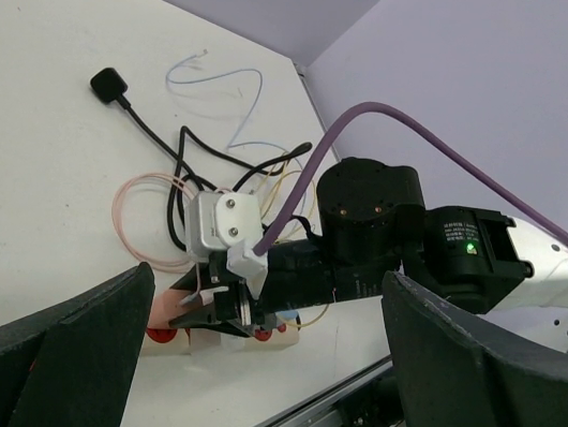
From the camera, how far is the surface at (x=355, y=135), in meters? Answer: 1.004 m
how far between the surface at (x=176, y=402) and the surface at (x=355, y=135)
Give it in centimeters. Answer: 75.0 cm
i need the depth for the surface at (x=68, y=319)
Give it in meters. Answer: 0.094 m
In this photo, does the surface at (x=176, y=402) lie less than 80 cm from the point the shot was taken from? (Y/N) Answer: Y
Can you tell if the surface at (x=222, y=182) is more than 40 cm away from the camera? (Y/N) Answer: Y
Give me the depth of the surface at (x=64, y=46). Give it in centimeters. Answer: 54.1 cm
